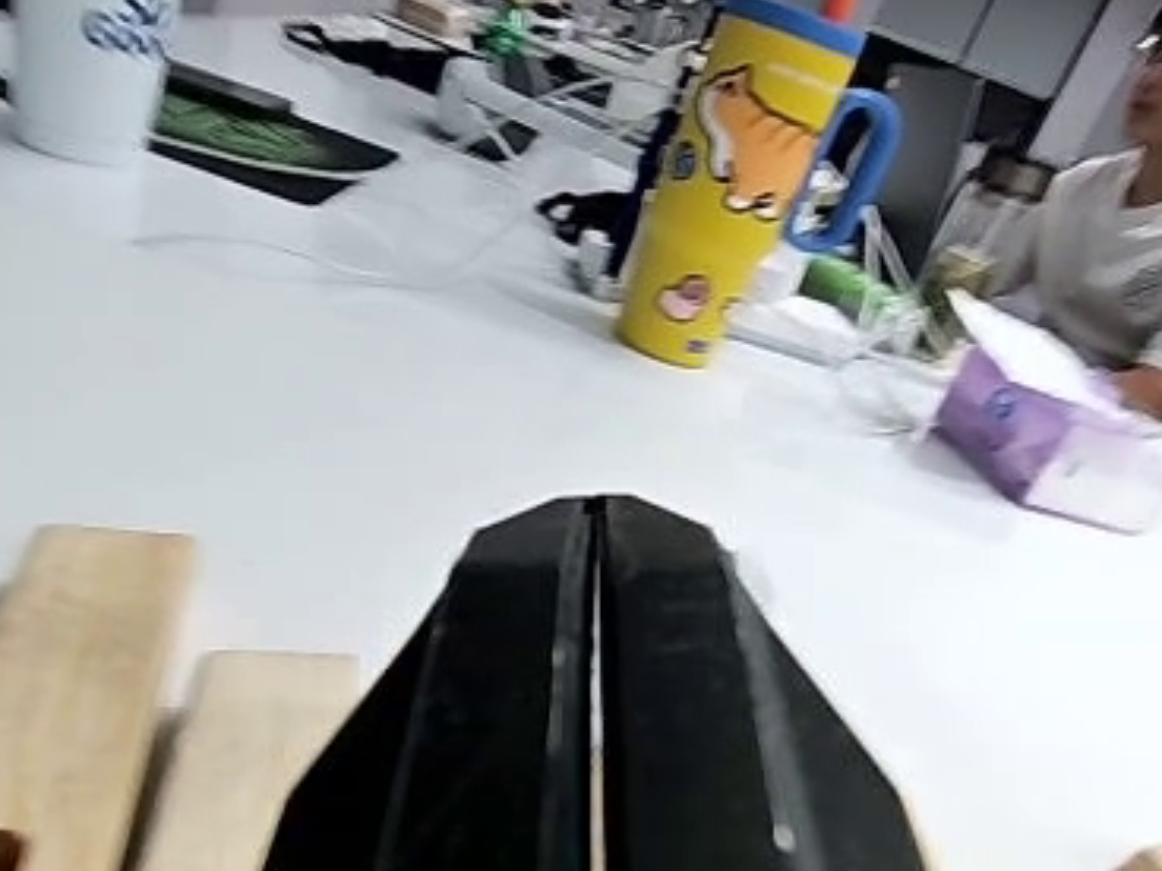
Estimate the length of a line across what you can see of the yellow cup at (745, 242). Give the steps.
Real size ≈ 20.8 cm
Edges: (700, 367), (828, 21)
Size in pixels = √((828 - 700)² + (367 - 21)²) = 369 px
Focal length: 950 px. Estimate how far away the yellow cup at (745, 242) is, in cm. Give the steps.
Distance = focal length · real size / size in pixels = 950 · 20.8 / 369 = 53.6 cm
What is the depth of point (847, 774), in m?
0.063
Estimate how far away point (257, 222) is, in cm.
56.8
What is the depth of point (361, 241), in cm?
60.8
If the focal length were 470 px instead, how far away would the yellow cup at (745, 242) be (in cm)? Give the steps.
Distance = focal length · real size / size in pixels = 470 · 20.8 / 369 = 26.5 cm
